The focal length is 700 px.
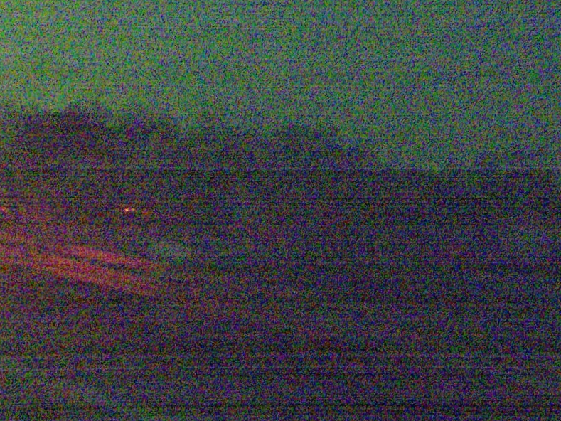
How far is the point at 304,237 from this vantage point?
1463 cm

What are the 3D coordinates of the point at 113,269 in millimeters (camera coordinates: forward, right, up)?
(11923, -2721, -934)

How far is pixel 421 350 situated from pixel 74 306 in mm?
6126

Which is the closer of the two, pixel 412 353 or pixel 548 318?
pixel 412 353

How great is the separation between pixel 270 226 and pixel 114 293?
3919 mm

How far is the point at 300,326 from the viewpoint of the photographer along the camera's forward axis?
9118 mm

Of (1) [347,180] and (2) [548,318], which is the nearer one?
(1) [347,180]

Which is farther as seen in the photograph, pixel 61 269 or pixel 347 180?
pixel 347 180

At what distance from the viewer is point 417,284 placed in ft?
42.6

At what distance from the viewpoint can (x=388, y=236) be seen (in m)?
13.3

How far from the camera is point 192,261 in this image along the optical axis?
10.9 m

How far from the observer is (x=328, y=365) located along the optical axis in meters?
8.46

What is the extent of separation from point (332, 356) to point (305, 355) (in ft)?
1.12

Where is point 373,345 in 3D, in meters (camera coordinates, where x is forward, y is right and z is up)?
(8.43, 1.14, -1.58)

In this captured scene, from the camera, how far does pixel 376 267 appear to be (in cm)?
1347

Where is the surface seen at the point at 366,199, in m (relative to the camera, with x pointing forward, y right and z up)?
(13.72, 1.71, 0.21)

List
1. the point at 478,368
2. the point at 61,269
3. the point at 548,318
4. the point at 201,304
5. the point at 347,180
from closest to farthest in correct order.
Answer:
the point at 478,368 < the point at 201,304 < the point at 61,269 < the point at 347,180 < the point at 548,318

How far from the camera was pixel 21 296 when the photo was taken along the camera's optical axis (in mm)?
12439

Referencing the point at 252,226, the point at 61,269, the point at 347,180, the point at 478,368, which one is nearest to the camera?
the point at 478,368

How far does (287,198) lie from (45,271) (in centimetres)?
473

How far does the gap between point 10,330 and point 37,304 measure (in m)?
3.04

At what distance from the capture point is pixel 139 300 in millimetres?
11560

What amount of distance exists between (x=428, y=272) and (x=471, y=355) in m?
5.28
